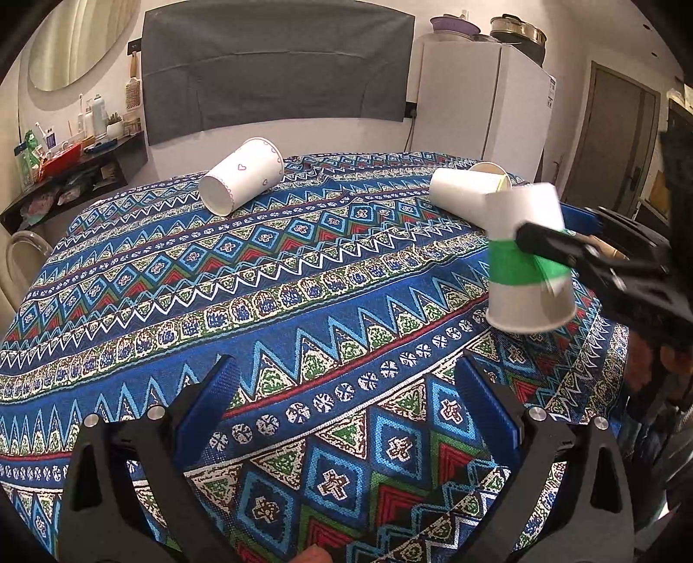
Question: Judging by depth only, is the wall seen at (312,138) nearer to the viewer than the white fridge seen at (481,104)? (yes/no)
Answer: No

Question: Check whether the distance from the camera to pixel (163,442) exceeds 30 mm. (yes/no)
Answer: Yes

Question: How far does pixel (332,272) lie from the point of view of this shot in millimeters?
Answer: 208

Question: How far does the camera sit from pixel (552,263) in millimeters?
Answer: 123

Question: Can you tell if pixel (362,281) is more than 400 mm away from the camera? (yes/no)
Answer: No

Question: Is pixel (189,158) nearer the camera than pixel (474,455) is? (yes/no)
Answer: No

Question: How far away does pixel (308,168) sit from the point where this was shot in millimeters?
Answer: 404

